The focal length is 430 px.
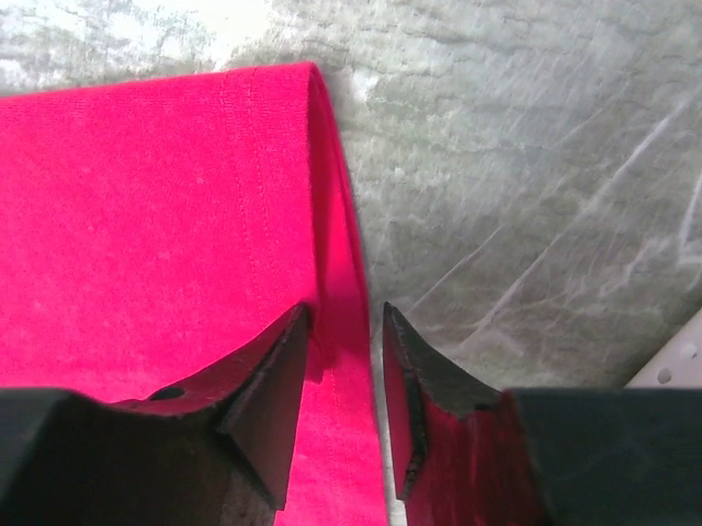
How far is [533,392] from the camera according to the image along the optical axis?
0.034 m

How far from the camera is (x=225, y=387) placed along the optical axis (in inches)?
3.11

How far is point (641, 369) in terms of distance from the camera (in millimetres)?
161

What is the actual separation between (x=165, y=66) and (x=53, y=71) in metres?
0.032

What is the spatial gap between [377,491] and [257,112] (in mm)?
166

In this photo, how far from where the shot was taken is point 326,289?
0.476 ft

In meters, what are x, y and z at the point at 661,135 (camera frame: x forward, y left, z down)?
(0.122, -0.086, -0.036)

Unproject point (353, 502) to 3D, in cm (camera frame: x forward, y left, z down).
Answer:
(19.6, 0.3, 11.1)

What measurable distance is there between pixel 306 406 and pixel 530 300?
0.307ft

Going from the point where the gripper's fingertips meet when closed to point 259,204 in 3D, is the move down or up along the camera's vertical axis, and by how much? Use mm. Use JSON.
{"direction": "up", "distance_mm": 36}

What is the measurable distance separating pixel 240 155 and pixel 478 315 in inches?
3.74

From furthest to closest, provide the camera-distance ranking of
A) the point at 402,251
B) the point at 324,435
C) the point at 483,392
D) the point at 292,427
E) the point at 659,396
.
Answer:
the point at 324,435 > the point at 402,251 > the point at 292,427 > the point at 483,392 > the point at 659,396

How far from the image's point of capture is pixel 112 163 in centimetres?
12.7

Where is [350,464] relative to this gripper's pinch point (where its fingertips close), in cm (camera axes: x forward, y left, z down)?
(3.5, -0.1, 6.9)

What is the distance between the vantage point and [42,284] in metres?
0.148

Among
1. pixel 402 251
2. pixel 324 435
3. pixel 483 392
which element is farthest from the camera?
pixel 324 435

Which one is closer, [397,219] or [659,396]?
[659,396]

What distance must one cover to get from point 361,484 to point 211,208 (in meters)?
0.137

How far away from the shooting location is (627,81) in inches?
4.54

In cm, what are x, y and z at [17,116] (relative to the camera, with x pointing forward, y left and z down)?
(12.1, 9.7, -4.1)

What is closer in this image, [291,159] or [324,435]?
[291,159]

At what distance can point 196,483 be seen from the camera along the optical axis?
5.8cm

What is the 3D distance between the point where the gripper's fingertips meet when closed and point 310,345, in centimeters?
1.9

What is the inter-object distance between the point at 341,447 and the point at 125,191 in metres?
0.127

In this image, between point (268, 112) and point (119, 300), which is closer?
point (268, 112)

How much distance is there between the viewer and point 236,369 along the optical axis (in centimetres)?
8.9

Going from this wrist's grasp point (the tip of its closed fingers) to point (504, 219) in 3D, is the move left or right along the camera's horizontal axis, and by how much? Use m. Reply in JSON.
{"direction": "right", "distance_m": 0.050}
